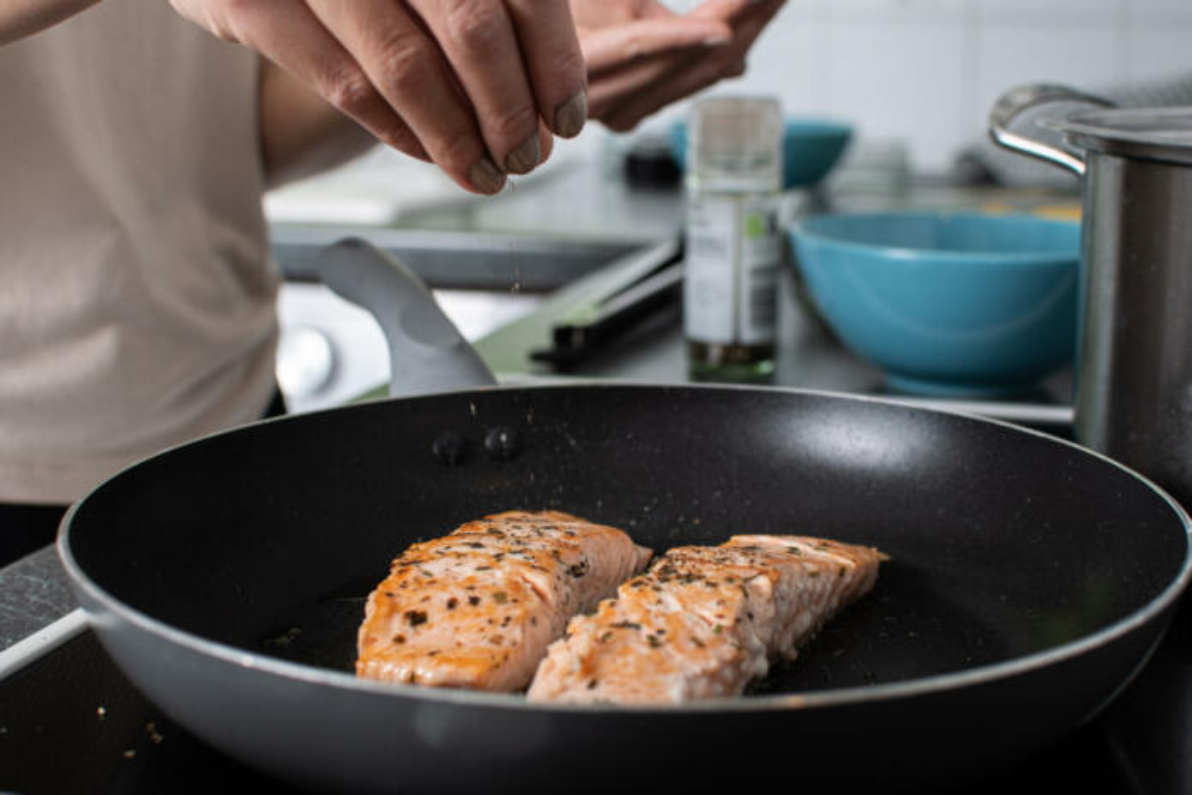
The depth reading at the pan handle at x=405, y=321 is 71.5 cm.
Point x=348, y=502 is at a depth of 67.3 cm.
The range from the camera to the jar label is 82.8 cm.
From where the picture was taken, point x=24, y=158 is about 76.4 cm away.
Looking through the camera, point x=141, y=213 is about 80.2 cm away.
